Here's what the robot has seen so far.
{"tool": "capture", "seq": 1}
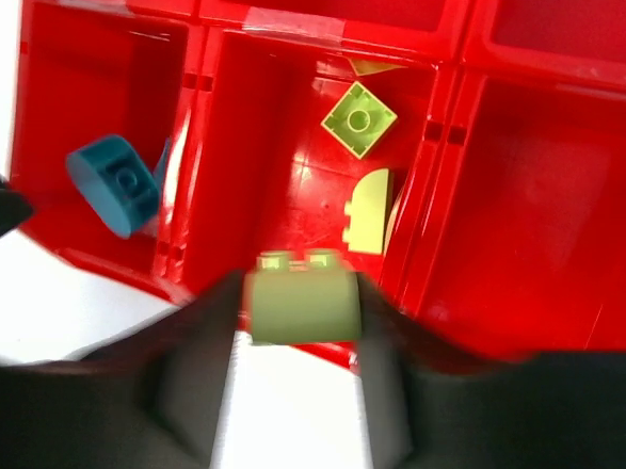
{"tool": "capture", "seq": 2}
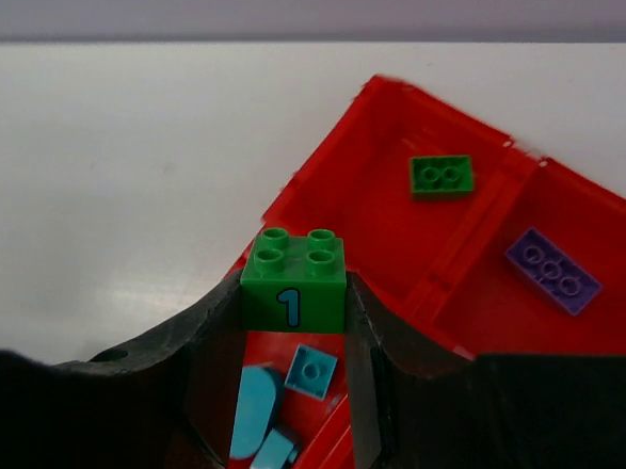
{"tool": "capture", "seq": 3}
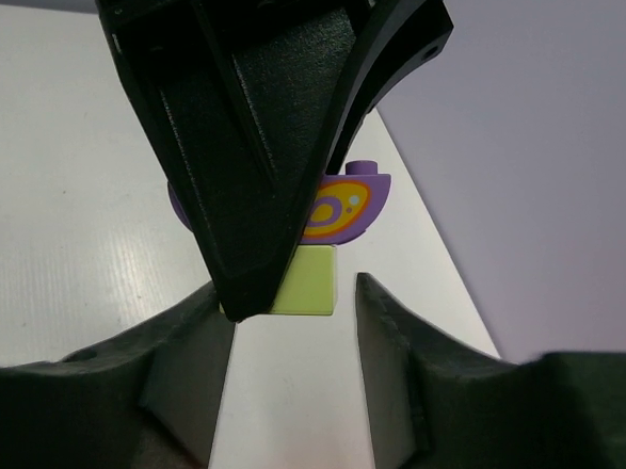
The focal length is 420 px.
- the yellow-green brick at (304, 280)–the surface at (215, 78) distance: 0.057 m.
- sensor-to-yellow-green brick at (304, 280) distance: 0.113 m.
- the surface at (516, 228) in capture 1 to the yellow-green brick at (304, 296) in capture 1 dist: 0.163 m.
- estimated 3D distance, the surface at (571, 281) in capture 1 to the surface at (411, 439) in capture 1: 0.216 m.
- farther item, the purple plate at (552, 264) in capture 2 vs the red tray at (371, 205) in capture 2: The red tray.
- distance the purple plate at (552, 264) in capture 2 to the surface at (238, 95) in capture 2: 0.315 m.
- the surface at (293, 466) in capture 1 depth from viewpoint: 0.310 m.
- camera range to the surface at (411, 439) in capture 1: 0.063 m.
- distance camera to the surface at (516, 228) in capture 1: 0.240 m.
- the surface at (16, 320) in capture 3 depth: 0.367 m.
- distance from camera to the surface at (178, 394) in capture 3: 0.086 m.
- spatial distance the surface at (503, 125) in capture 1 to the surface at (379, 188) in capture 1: 0.080 m.
